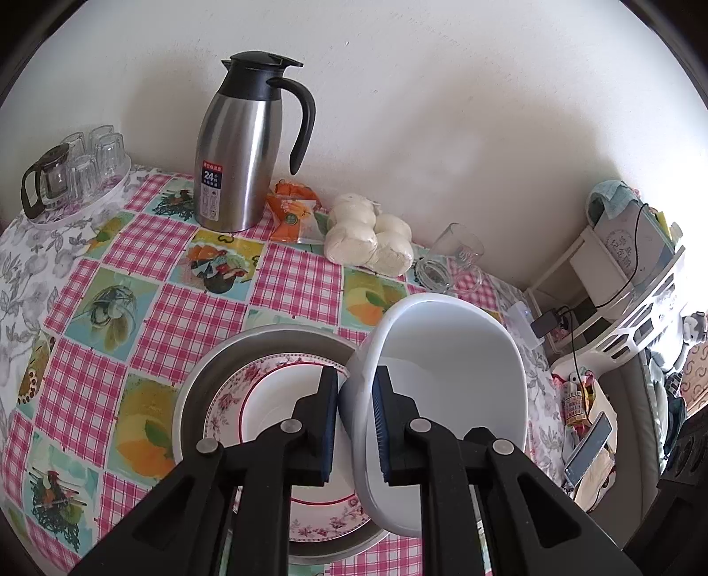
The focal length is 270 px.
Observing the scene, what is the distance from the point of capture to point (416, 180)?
499 mm

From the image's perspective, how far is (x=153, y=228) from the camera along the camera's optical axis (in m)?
0.332

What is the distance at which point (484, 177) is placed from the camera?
1.571 ft

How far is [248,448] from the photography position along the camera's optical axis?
0.228 feet

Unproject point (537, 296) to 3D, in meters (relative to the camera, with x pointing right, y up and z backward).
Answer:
(0.571, 0.025, -0.700)

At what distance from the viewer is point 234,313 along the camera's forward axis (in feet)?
1.036

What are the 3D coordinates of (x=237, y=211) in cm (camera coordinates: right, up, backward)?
(-17.4, 14.0, -36.8)

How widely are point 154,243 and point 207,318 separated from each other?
0.161m

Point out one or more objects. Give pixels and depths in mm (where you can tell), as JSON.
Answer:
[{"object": "floral plate", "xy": [248, 398]}, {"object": "orange packet", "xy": [294, 212], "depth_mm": 402}, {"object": "table", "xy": [133, 266], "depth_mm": 283}, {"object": "grey metal dish", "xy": [199, 385], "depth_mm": 200}, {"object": "steel flask", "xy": [241, 155], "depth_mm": 299}]

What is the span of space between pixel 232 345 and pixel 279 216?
0.243m

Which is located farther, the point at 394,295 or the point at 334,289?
the point at 394,295

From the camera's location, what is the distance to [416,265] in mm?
509

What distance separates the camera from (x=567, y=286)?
2.339 feet

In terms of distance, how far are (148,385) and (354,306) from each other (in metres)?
0.296

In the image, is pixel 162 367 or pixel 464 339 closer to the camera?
pixel 464 339

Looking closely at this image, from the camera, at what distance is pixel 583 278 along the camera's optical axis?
0.509m

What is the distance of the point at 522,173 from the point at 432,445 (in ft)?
2.015

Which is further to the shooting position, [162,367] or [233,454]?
[162,367]
